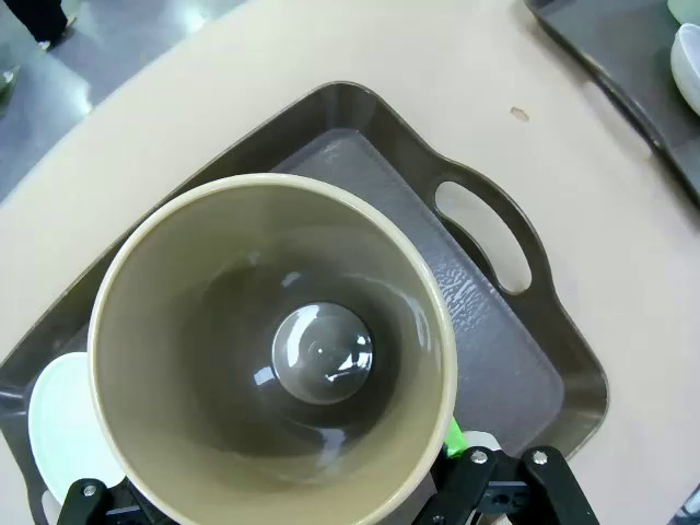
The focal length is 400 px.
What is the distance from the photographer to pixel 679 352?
0.228 meters

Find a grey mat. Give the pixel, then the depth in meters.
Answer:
(498, 373), 0.233 meters

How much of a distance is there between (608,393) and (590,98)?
0.236 m

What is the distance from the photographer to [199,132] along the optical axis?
0.917 feet

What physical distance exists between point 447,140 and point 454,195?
4.3 centimetres

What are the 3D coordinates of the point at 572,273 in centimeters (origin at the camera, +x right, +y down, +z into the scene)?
(16.1, 0.2, 24.5)

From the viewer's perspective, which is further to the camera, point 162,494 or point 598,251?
point 598,251

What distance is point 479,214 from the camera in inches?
10.06

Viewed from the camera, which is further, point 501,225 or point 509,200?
point 501,225

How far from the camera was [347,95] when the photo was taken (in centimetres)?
25.0

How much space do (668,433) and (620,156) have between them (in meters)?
0.228

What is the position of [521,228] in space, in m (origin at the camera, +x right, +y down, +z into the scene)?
(0.105, -0.025, 0.217)

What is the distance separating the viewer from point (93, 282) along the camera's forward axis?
0.789 feet

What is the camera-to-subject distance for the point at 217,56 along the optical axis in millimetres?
294

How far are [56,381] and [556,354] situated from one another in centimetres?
32.4

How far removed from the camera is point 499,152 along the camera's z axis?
0.864ft

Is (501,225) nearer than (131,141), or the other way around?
(501,225)

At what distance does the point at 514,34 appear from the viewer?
28.3cm
